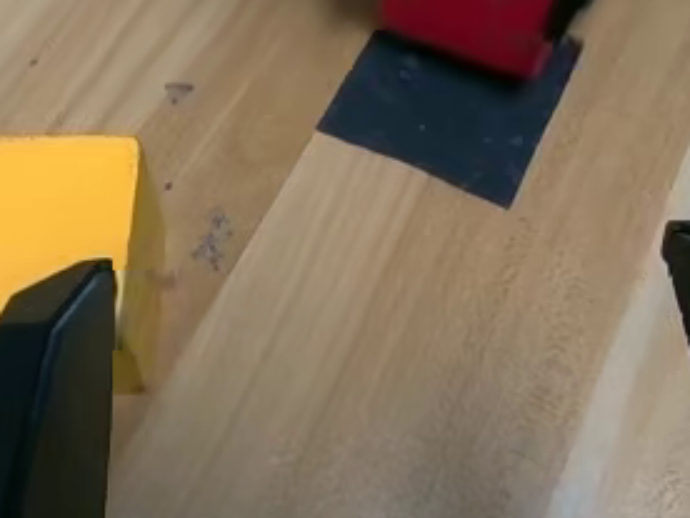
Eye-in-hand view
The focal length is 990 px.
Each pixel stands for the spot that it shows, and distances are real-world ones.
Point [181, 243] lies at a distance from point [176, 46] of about 0.056 m.
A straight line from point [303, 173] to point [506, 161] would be 0.048 m long.
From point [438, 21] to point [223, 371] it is 0.097 m.
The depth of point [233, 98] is 0.241 m.
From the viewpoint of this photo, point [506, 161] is 0.237 m away.
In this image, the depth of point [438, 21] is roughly 0.234 m.
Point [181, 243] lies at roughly 0.222 m from the camera.
